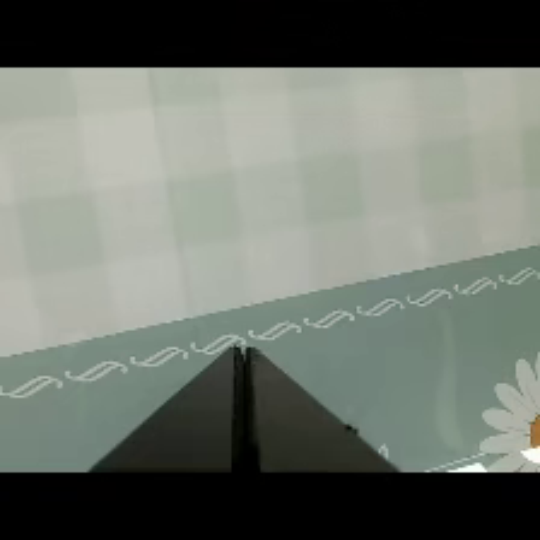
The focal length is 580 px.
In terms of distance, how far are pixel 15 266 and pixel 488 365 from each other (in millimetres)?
301

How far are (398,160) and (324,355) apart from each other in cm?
12.8

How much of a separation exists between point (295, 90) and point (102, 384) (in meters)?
0.20

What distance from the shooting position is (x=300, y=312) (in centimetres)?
34.8

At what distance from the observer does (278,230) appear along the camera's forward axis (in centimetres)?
33.9

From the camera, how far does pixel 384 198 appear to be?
1.167 ft

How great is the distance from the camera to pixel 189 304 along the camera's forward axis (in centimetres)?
32.8

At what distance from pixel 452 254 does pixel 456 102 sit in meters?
0.10

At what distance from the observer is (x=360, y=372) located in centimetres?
36.2

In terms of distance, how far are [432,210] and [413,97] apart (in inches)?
2.78

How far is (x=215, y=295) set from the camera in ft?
1.09

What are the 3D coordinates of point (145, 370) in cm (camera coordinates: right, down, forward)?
(-5.9, 5.1, 32.5)

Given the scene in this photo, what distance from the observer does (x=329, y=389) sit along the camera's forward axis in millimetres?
358

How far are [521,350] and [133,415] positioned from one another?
0.26 m

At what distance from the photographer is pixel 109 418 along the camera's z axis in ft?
1.05

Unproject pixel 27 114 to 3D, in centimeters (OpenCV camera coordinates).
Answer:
(-11.4, -8.4, 29.5)

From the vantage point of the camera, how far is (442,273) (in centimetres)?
37.2

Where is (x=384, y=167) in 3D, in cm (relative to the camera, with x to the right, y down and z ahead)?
(8.1, -6.8, 35.3)
